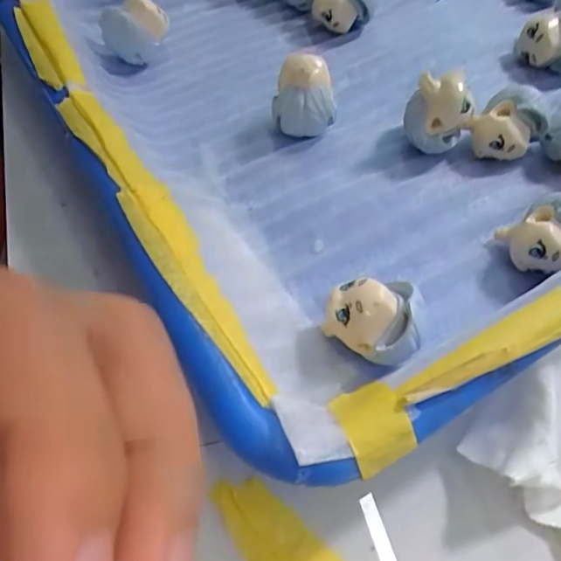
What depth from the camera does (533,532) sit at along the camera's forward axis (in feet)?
0.448

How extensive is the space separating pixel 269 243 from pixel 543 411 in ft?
0.310

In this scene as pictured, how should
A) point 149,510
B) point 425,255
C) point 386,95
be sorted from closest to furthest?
point 149,510 → point 425,255 → point 386,95

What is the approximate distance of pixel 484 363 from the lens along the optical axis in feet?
0.413

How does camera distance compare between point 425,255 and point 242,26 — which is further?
point 242,26

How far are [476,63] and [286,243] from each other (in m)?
0.123

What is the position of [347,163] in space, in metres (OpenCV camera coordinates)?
(0.025, -0.043, 0.195)

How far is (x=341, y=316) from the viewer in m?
0.145

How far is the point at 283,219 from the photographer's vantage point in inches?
7.17

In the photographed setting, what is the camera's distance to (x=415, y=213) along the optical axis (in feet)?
0.600

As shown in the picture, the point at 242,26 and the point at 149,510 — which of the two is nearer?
the point at 149,510

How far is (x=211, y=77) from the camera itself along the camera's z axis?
0.220 metres

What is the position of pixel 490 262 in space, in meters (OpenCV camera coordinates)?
(0.070, -0.006, 0.176)

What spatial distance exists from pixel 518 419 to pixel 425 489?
0.031 metres

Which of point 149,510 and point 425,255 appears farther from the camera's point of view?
point 425,255

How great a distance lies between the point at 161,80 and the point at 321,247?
0.103m

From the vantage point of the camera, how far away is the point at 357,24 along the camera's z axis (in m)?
0.234

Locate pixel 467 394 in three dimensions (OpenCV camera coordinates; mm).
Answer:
(45, 27, 126)

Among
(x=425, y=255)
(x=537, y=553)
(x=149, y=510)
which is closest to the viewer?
(x=149, y=510)

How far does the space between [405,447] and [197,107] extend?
0.506 ft

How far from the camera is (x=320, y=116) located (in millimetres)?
191

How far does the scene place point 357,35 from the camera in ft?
0.771

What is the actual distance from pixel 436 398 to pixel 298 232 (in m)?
0.077
